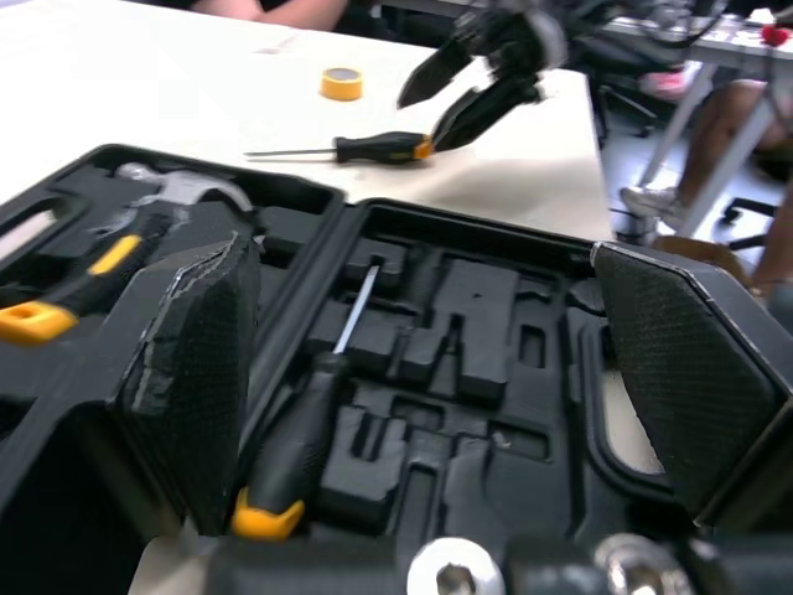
Input: Looking from the tape roll at (342, 83) in the image, is the screwdriver at (290, 461) up or down?
Output: down
Input: does moving the screwdriver at (290, 461) to the tape roll at (342, 83) mean bringing it closer to the camera or farther from the camera?
Output: farther
Input: From this view, does the tape roll at (342, 83) appear wider than 80 mm?
Output: no
